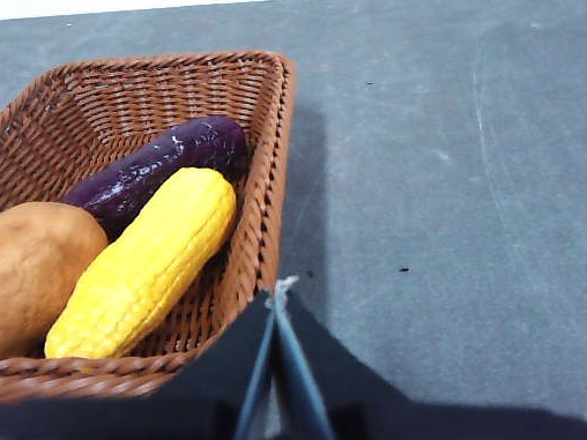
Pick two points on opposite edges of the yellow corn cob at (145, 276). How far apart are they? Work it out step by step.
Actual span ~ 4.1 cm
Endpoints: (110, 245), (175, 302)
Span in the image = sqrt((175 - 110)**2 + (302 - 245)**2) = 86 px
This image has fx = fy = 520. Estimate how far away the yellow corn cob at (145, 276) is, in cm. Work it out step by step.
Distance = focal length * actual span / span in the image = 520 * 4.1 / 86 = 24.8 cm
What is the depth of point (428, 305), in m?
0.275
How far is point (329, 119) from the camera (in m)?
0.438
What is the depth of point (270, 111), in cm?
33.3
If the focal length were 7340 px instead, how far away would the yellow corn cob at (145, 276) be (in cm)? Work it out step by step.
Distance = focal length * actual span / span in the image = 7340 * 4.1 / 86 = 349.9 cm
